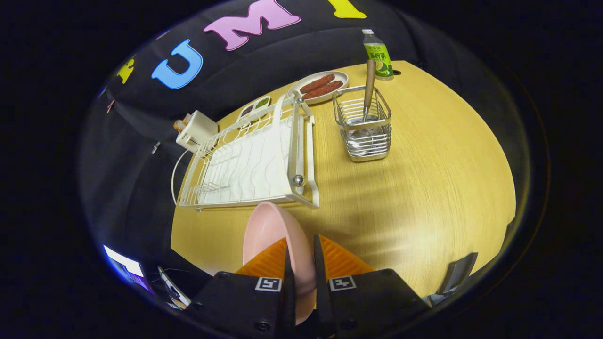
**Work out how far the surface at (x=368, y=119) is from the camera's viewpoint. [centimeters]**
23.5 cm

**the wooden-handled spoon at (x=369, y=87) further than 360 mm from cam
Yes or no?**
no

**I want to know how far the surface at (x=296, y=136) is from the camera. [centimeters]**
25.3 cm

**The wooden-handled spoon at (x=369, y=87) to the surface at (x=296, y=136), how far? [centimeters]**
15.4 cm

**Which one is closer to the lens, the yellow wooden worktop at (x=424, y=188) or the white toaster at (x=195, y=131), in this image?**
the yellow wooden worktop

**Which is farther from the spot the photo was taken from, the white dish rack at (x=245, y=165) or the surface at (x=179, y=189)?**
the surface at (x=179, y=189)

